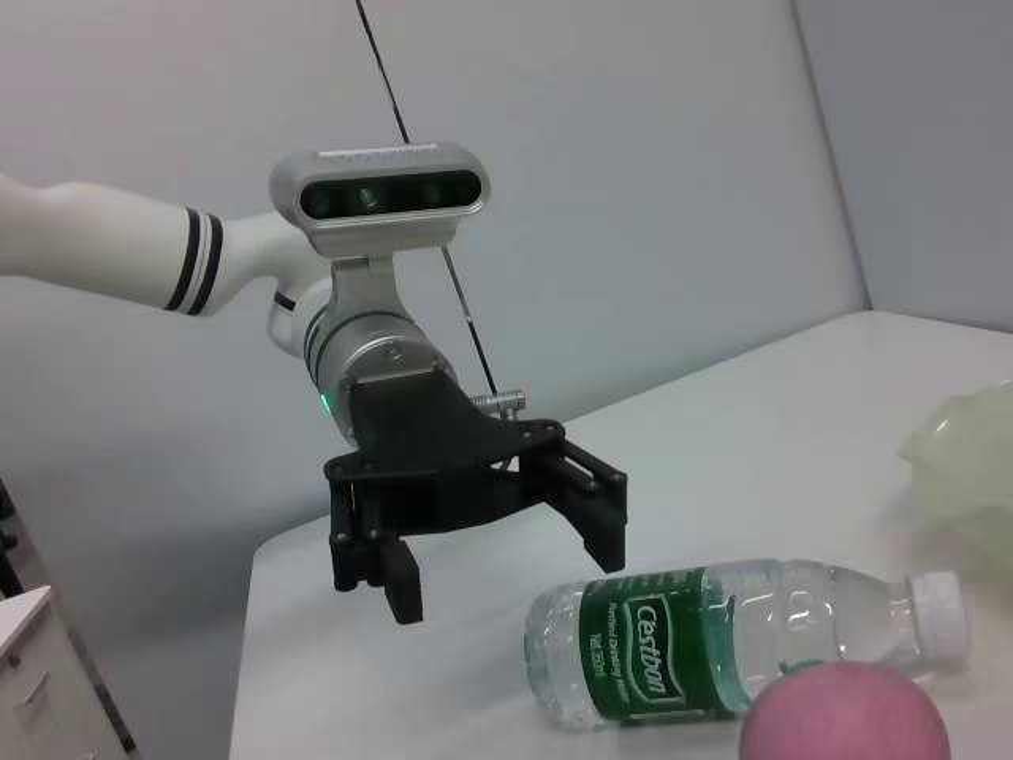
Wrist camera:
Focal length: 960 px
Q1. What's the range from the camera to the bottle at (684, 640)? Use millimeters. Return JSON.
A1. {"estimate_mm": 387}

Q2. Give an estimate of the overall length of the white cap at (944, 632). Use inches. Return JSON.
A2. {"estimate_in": 1.4}

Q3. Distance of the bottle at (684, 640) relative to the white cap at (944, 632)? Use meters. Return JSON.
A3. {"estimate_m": 0.098}

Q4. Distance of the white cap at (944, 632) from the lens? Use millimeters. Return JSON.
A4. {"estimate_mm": 373}

